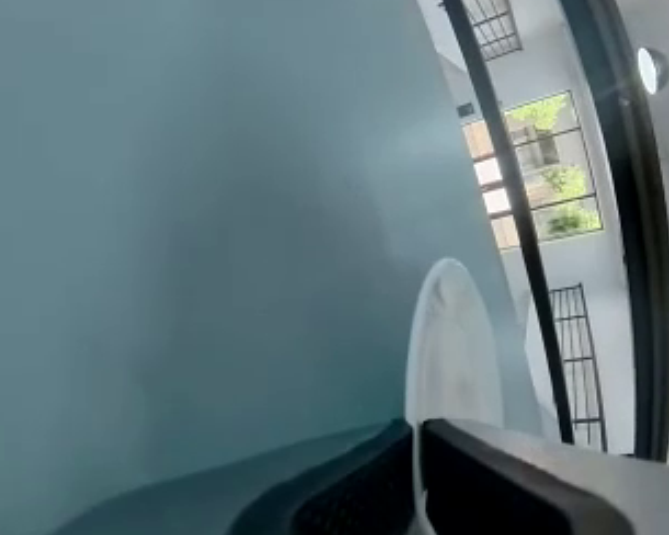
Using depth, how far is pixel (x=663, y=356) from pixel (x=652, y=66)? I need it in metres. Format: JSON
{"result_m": 3.720}
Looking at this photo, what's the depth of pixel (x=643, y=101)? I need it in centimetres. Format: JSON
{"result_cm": 33.3}
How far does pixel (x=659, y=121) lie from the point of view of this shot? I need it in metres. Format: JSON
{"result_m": 3.906}
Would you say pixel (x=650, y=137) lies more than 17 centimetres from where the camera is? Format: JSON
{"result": true}
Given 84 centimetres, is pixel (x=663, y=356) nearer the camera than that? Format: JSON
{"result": true}
